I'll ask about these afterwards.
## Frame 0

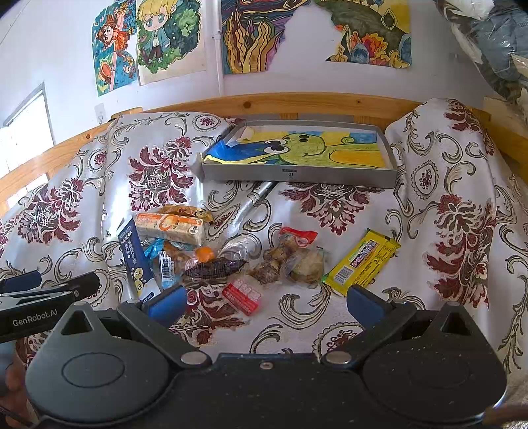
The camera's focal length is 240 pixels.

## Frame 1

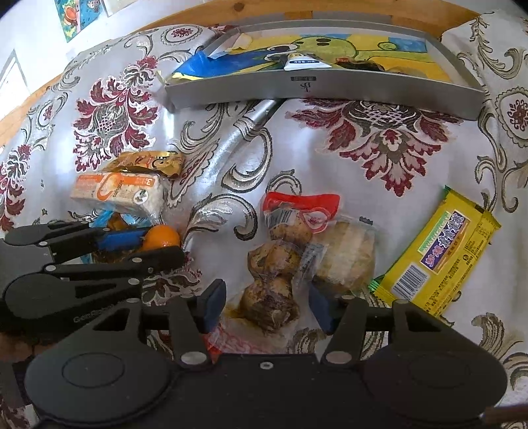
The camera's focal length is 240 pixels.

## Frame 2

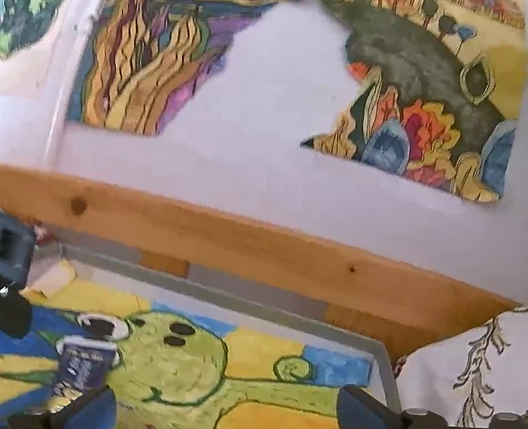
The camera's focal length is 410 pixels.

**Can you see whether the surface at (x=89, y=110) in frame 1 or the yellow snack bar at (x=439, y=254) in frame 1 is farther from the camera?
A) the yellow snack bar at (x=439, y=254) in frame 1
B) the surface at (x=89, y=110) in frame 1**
B) the surface at (x=89, y=110) in frame 1

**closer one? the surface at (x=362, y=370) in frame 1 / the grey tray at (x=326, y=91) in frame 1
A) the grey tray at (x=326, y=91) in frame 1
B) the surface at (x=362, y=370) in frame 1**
B) the surface at (x=362, y=370) in frame 1

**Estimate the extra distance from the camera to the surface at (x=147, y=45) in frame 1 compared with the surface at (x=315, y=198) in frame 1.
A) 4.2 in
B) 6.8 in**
A) 4.2 in

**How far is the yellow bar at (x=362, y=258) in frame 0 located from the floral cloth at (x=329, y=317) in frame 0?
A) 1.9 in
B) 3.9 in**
B) 3.9 in

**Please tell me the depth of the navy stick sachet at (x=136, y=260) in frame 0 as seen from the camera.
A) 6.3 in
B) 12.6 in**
B) 12.6 in

